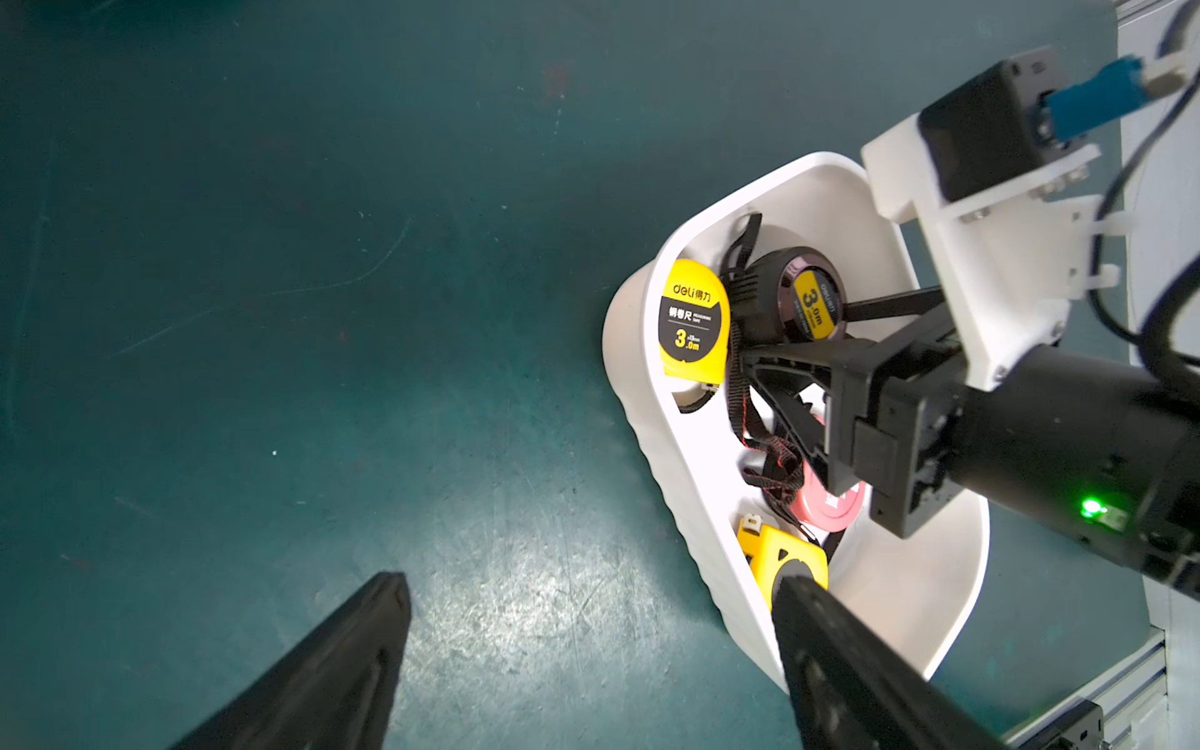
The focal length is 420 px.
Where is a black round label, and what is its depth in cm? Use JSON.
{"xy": [689, 324], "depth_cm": 19.9}
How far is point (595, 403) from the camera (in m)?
0.209
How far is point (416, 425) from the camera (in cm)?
17.6
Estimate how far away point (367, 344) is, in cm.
17.0
